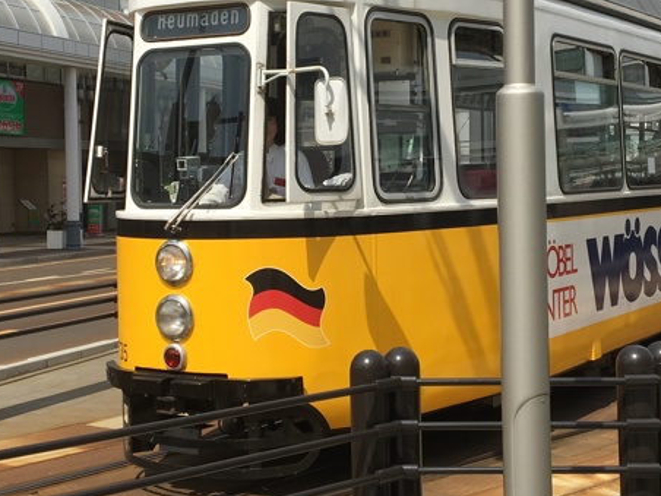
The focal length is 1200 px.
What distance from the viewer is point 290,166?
678cm

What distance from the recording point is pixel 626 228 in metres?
9.59

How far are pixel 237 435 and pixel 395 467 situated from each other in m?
2.12

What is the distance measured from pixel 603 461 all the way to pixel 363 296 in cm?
225

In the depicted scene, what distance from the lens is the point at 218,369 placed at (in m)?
6.77

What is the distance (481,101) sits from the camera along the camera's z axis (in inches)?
308

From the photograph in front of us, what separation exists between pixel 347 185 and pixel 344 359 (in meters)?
1.00

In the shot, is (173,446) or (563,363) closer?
(173,446)

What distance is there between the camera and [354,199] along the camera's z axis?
6.96 m

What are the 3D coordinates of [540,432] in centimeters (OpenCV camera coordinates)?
(71, 62, 406)

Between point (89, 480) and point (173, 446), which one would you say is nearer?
point (173, 446)

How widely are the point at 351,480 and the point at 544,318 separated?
4.09ft

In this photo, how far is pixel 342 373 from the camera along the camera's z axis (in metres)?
6.95

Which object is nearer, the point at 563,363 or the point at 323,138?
the point at 323,138

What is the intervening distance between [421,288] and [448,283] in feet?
0.82

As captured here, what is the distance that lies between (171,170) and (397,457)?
8.97 feet

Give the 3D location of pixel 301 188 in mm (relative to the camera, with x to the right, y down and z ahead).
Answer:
(-160, -342, 6816)

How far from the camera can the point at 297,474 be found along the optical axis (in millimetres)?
7542

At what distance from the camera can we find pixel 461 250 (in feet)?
24.8

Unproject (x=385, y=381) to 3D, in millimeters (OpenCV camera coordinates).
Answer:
(226, 542, 4936)

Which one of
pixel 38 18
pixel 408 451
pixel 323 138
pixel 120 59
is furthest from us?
pixel 38 18

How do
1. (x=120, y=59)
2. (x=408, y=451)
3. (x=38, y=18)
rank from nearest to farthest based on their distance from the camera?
(x=408, y=451) → (x=120, y=59) → (x=38, y=18)

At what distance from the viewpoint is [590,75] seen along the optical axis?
9.17 meters
